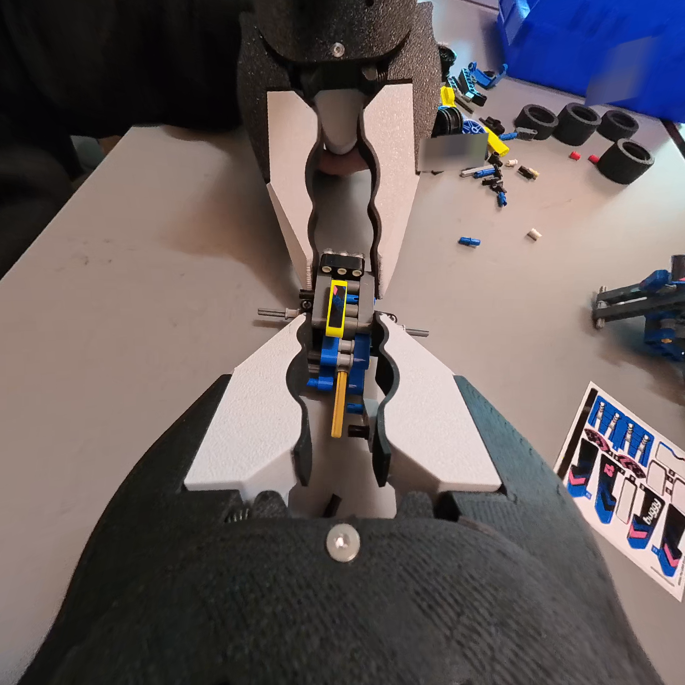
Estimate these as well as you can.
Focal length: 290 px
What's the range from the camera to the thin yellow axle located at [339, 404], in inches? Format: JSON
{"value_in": 5.4}
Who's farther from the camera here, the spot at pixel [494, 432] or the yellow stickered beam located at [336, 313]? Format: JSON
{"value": "yellow stickered beam located at [336, 313]"}
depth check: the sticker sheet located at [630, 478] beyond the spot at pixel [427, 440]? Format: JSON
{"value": true}
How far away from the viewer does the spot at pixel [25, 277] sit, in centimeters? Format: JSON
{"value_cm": 16.6}
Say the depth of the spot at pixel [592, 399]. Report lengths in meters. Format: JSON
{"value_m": 0.190}
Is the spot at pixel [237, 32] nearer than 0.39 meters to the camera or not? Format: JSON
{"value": true}
